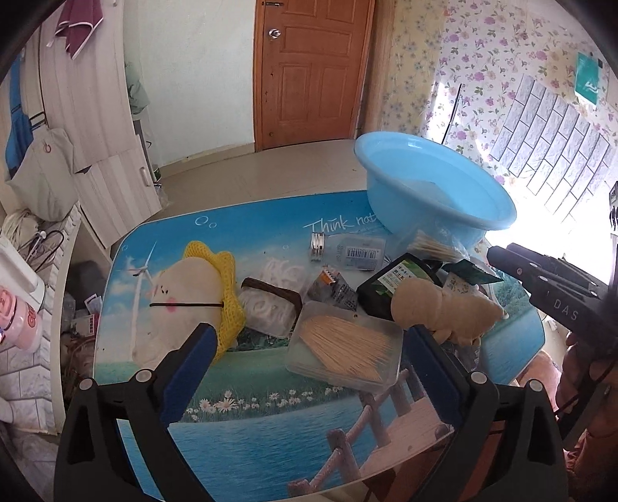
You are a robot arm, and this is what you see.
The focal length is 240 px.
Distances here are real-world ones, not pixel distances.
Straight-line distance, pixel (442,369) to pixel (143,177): 1.1m.
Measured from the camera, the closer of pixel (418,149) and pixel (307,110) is pixel (418,149).
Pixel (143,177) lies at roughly 0.8m from the camera.
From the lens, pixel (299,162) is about 1.5m away.
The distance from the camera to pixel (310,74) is 1.3m.
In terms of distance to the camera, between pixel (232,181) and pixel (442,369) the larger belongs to pixel (232,181).
